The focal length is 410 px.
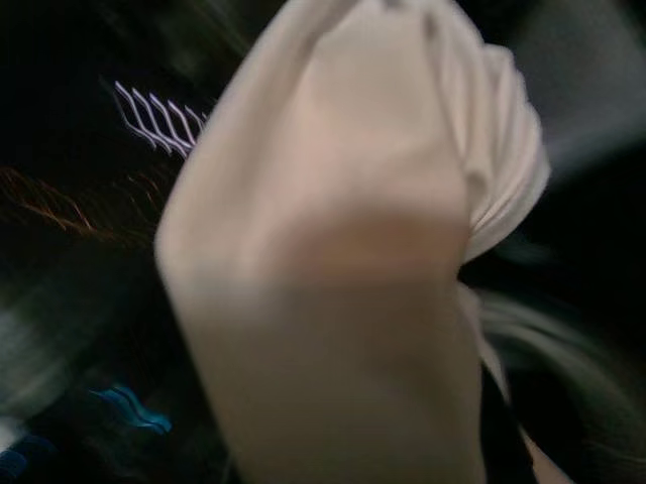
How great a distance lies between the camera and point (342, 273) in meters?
0.081
